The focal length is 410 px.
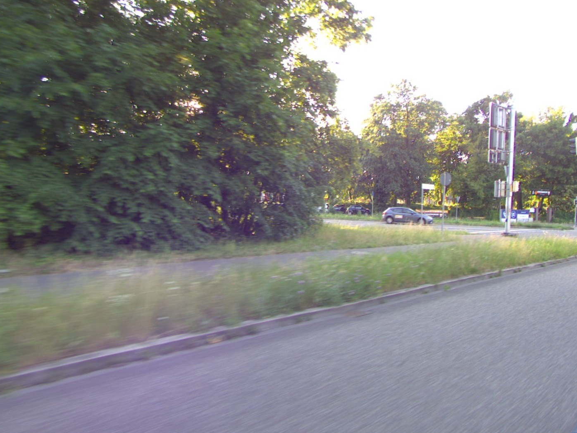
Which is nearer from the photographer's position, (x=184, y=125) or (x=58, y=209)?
(x=58, y=209)

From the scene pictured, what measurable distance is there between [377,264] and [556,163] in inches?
2365

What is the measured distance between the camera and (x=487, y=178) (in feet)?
171

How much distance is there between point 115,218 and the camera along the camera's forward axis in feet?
31.2

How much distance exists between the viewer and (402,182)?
54.0 metres

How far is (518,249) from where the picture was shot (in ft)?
39.2

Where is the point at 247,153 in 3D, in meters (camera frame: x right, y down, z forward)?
(-1.24, -1.82, 12.21)

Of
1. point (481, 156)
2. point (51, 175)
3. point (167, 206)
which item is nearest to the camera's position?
point (51, 175)

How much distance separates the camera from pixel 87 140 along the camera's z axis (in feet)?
30.1

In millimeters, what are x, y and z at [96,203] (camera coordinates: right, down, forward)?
(-4630, -302, 9673)

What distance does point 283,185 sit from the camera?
554 inches

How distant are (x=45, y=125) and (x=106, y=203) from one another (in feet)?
6.97

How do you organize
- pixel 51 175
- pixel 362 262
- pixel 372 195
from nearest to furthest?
pixel 362 262, pixel 51 175, pixel 372 195

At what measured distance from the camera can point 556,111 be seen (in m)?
66.9

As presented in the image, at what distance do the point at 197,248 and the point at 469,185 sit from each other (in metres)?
48.3

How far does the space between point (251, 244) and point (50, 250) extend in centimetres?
575

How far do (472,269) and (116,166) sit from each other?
8525 mm

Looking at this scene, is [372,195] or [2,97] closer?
[2,97]

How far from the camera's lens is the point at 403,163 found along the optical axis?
5119cm

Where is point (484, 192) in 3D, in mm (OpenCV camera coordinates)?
(23044, -2734, 49459)

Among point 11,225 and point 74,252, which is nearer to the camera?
point 11,225

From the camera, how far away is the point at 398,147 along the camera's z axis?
163 feet

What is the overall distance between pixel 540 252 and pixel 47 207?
13.4 meters
